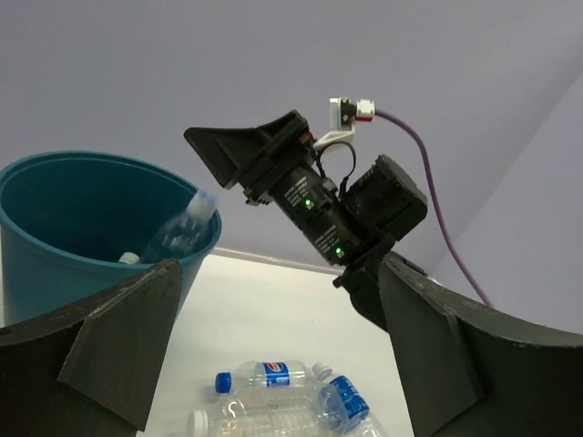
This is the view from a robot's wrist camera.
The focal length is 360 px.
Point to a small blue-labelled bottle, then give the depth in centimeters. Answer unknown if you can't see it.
column 269, row 373, 56.8 cm
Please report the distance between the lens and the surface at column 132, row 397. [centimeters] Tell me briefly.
Looks like 10.3 cm.
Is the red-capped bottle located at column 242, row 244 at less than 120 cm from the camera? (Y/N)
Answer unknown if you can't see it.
unknown
